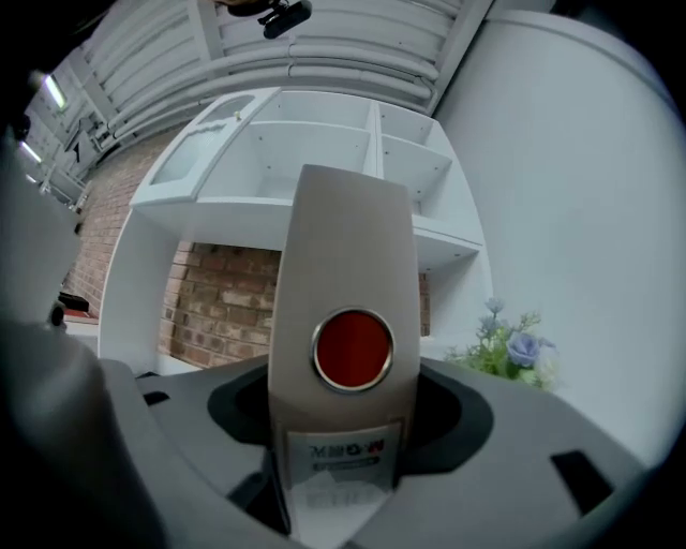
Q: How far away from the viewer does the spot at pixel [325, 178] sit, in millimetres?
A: 89 millimetres from the camera.
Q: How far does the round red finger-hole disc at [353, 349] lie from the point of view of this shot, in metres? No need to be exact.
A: That's 0.07 metres.
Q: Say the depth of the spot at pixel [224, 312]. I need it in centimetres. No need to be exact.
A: Looks like 49 centimetres.
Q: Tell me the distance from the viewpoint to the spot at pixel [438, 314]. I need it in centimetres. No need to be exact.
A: Approximately 47 centimetres.
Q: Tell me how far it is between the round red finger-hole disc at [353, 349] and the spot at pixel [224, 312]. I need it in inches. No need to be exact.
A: The distance is about 24 inches.
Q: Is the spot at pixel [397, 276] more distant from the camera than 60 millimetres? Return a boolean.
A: true
